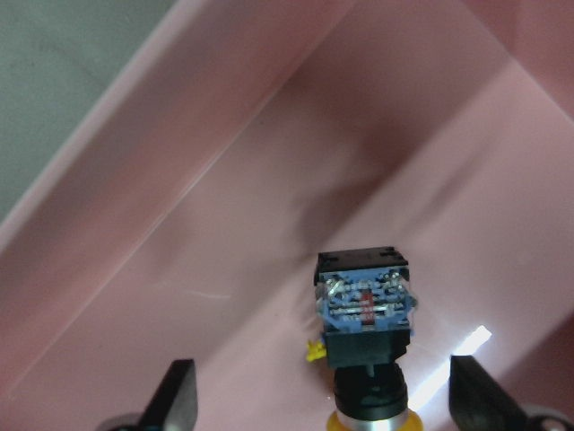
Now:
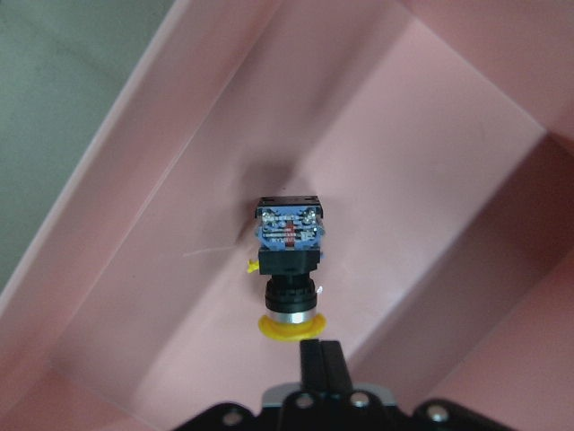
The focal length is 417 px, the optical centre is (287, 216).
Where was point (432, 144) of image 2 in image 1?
[561, 206]
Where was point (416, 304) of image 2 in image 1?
hidden
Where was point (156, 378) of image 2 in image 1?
out of view
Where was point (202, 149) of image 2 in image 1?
[250, 174]
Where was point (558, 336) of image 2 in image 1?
out of view
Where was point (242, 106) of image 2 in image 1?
[313, 124]
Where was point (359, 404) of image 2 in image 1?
on the gripper
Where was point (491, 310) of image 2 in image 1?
out of view
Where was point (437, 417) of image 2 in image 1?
on the gripper
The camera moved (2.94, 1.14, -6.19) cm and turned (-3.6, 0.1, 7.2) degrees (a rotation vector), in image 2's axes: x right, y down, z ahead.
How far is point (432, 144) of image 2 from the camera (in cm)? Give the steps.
Same point in image 1: (561, 206)
Lens distortion: small
With the camera's turn undone = (561, 206) rotated by (3.6, -0.1, -7.2) degrees = (557, 145)
Parallax in x = 557 − 432 = 125 px
Pixels from centre = 557 − 287 = 270 px
Depth = (focal length × move right − pixels from centre × move ahead) / parallax = (417 × 2.94 − 270 × (-6.19)) / 125 = (1225.98 − (-1671.3)) / 125 = 2897.28 / 125 = 23.2 cm
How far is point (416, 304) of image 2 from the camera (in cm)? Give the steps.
Same point in image 1: hidden, so can't triangulate
Depth by eye ≈ 25.6 cm
